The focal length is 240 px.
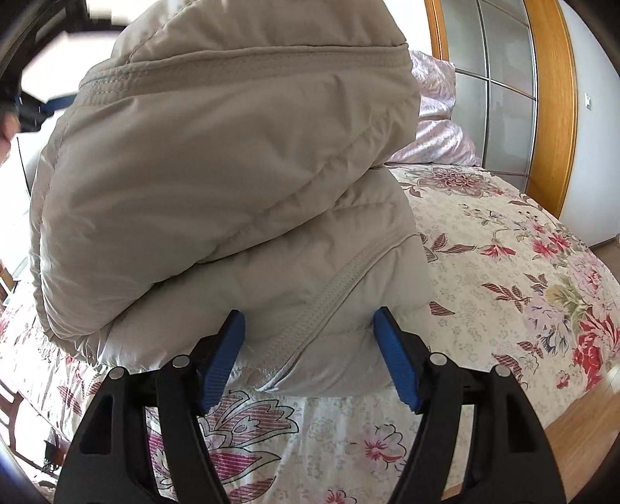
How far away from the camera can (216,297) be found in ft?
0.341

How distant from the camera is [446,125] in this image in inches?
16.99

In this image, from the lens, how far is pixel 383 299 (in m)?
0.110

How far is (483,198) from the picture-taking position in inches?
12.29

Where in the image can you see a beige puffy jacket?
(217, 202)

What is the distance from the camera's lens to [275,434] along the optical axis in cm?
10.3

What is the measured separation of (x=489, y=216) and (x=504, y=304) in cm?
17.3

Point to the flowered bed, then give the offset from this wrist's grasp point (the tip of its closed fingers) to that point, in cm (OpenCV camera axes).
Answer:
[503, 271], offset (18.9, -1.7, 4.7)

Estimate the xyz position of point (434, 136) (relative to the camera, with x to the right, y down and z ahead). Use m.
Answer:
(0.275, -0.252, 0.427)

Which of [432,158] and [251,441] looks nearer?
[251,441]

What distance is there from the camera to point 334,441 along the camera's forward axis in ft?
0.318

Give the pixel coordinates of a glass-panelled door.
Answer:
[500,78]

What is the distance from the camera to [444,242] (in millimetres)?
225

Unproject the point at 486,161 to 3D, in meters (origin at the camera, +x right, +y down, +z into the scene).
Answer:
(0.950, -0.482, 0.953)

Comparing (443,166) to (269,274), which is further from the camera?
(443,166)

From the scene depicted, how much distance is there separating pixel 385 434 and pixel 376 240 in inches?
4.15

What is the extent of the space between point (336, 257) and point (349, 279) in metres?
0.012

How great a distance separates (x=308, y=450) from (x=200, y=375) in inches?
3.09

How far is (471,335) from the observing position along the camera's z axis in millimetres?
134

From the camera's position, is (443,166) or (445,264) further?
(443,166)
